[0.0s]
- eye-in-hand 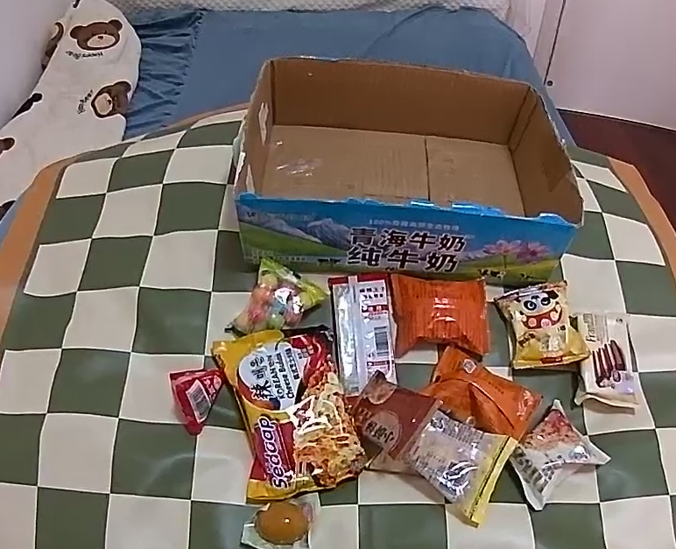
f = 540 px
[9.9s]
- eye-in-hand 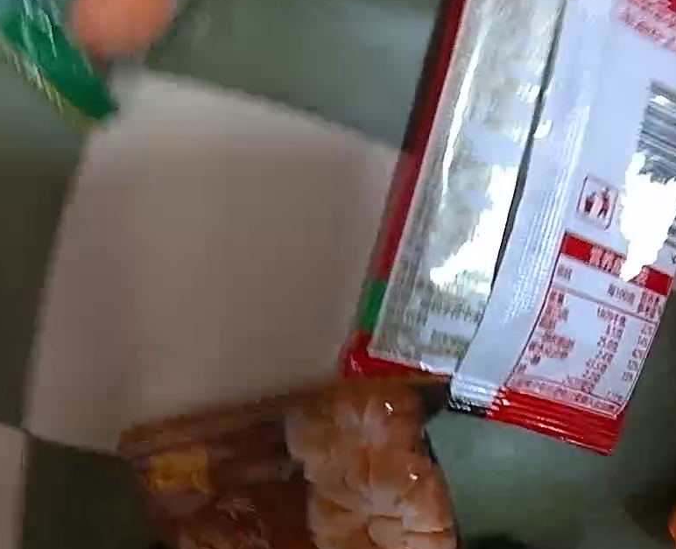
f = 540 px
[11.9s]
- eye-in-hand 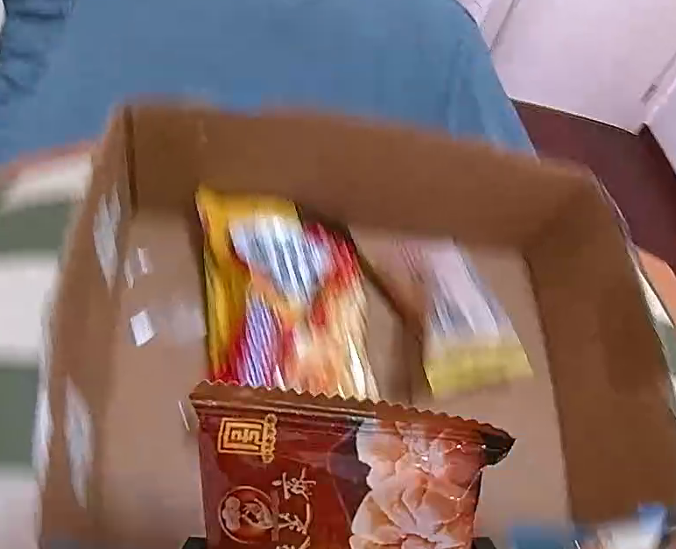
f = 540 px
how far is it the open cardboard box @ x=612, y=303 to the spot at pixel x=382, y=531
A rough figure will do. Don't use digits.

thirty-one centimetres

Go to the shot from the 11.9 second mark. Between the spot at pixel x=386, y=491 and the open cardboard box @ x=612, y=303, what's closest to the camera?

the spot at pixel x=386, y=491

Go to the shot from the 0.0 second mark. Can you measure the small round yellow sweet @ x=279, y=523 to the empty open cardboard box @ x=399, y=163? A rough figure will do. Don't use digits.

forty-four centimetres

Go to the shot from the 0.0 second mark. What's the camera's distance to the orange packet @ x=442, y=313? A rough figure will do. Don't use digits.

fifty-two centimetres

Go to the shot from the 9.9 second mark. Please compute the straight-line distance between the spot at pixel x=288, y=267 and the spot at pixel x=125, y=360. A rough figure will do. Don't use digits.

four centimetres

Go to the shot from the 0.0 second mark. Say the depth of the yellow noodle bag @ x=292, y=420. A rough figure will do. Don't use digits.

forty-five centimetres

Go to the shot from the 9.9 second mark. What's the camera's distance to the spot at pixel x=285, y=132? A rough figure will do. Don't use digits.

ten centimetres

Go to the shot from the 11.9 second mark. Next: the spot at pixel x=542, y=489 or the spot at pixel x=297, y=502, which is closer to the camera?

the spot at pixel x=297, y=502

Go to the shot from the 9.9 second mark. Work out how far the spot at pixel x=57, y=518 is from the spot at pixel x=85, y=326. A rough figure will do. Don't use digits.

four centimetres

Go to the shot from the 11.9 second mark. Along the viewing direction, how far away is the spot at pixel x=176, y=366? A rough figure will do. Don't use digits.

thirty-one centimetres

